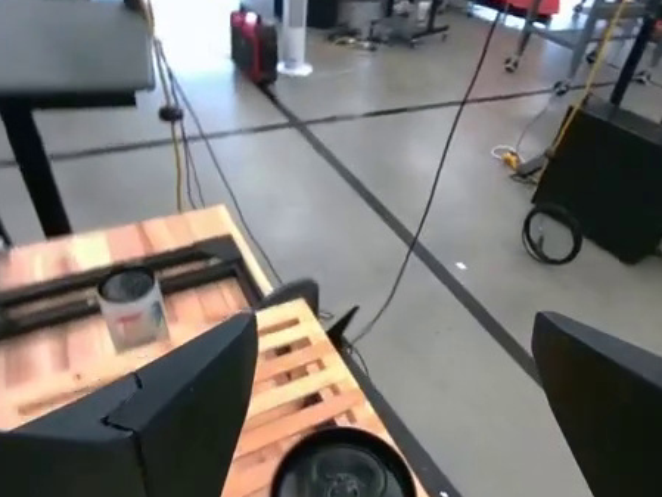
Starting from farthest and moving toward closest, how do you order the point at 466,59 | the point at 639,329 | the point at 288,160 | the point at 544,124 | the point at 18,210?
the point at 466,59 > the point at 544,124 > the point at 288,160 > the point at 18,210 > the point at 639,329

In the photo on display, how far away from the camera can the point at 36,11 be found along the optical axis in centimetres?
113.2

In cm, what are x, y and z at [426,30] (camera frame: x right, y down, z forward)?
(94.4, -213.7, 458.8)

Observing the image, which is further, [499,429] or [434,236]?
[434,236]

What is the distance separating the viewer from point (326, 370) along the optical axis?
1.310 ft

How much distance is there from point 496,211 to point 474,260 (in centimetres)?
47.3

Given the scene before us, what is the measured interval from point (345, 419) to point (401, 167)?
2484 mm

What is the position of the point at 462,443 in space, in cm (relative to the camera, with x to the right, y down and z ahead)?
(40.3, 59.5, 142.6)

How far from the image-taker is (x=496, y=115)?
347.1 centimetres

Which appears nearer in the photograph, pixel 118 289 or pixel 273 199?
pixel 118 289

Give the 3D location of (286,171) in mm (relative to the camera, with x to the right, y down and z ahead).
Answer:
(-235, -415, 2590)

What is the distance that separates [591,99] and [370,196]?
1.191 metres

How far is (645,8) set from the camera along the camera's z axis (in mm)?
2427

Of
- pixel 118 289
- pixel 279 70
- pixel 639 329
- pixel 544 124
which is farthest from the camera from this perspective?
pixel 279 70

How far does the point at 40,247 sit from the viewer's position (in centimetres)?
73.2

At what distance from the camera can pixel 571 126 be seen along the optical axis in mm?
2142

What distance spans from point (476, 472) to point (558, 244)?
1.308m

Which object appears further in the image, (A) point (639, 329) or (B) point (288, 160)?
(B) point (288, 160)

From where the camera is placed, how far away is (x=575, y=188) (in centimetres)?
224.0

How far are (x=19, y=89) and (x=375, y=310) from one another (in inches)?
52.52

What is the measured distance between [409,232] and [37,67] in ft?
5.459

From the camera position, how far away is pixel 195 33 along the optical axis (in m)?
4.121

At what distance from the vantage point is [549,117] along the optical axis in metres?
3.536
